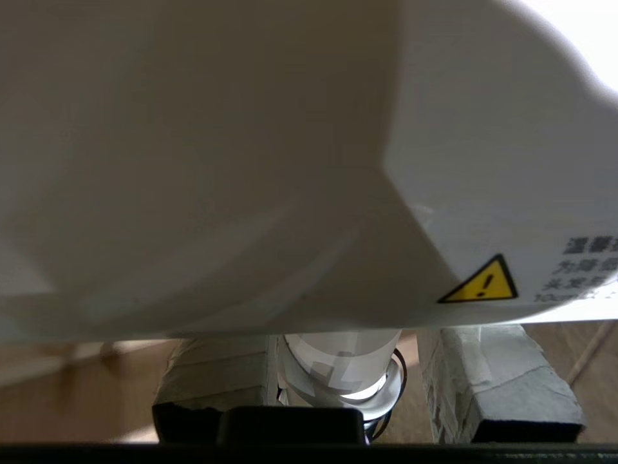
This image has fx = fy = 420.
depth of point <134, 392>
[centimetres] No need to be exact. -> 30 cm
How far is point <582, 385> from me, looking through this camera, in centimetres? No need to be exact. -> 34 cm
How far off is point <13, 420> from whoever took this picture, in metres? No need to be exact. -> 0.28 m
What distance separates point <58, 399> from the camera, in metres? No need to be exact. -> 0.30 m
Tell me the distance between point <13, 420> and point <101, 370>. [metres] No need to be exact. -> 0.06 m
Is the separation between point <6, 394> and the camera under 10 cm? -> no
